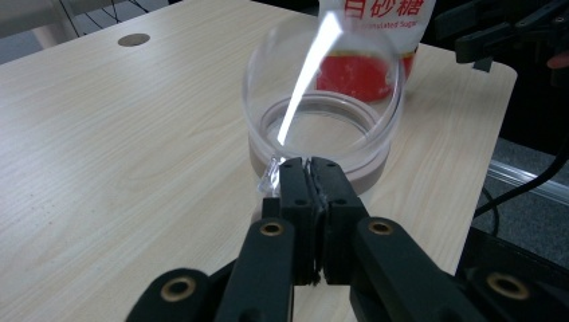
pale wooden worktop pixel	column 122, row 149
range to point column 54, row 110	0.323 m
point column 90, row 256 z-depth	0.206 m
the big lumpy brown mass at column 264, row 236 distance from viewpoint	no big lumpy brown mass in this image
